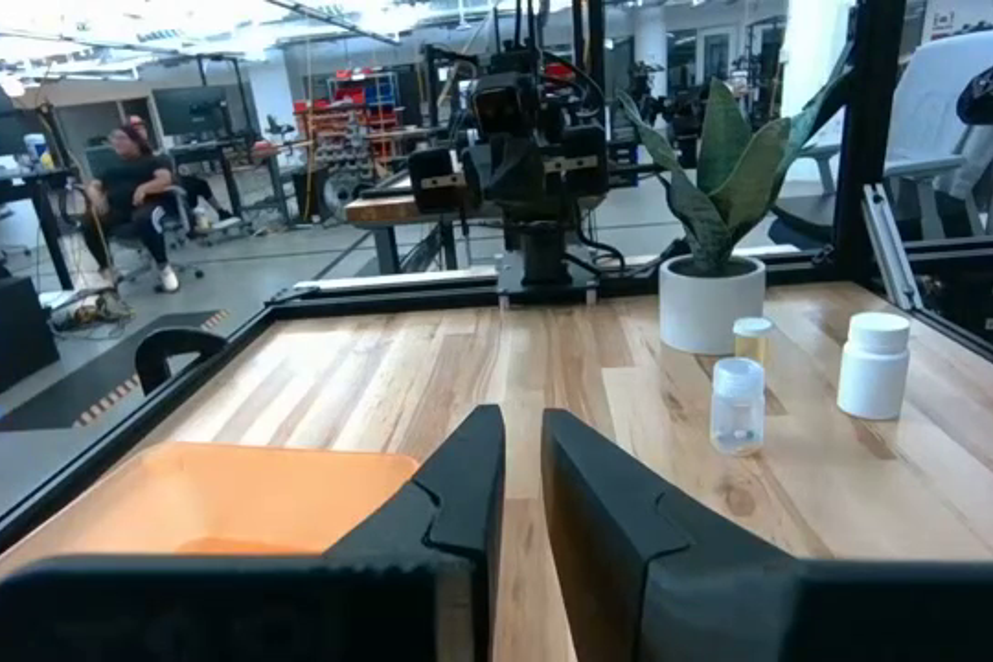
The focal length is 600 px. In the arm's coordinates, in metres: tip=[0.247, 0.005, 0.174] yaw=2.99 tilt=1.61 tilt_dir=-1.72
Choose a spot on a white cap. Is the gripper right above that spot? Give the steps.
White cap: at (879, 330)
Spot straight below the gripper: below the image
Offset right in the image ≈ 0.261 m
Offset up in the image ≈ 0.294 m
Image right, in the arm's axes = (cos(yaw), sin(yaw)) = (cos(2.99), sin(2.99)) = (-0.989, 0.151)
Image up, in the arm's axes = (-sin(yaw), cos(yaw)) = (-0.151, -0.989)
Move = offset right × image right + offset up × image up = 0.261 × (-0.989, 0.151) + 0.294 × (-0.151, -0.989) = (-0.303, -0.251) m
Target = tip + move = (0.247, 0.005) + (-0.303, -0.251) = (-0.056, -0.246) m
Length of the move = √((-0.303)² + (-0.251)²) = 0.393 m
Lined up (within 0.02 m)? 0.393 ≥ 0.02, so no
